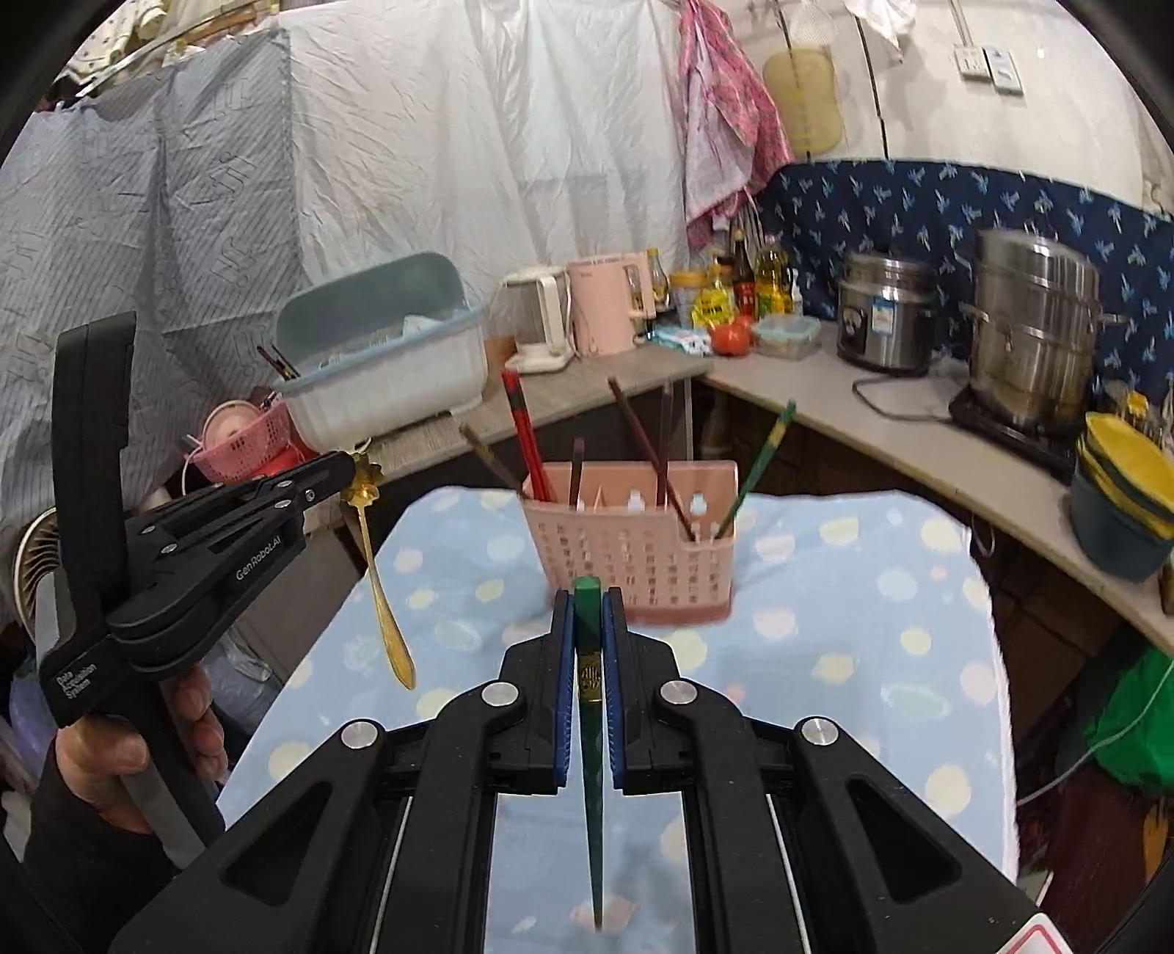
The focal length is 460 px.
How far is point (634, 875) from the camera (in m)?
0.238
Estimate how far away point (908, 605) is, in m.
0.369
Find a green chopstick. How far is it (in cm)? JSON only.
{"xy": [789, 412], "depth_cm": 34.8}
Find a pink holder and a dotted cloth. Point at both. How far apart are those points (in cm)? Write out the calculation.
Pink holder: pixel (674, 581), depth ≈ 40.8 cm
Dotted cloth: pixel (858, 621), depth ≈ 37.6 cm
Difference in the image plane ≈ 18.9 cm
Depth difference = 40.8 - 37.6 = 3.2 cm
Total distance = √(difference in the image plane² + depth difference²) = √(18.9² + 3.2²) = 19.2 cm
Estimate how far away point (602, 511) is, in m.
0.368
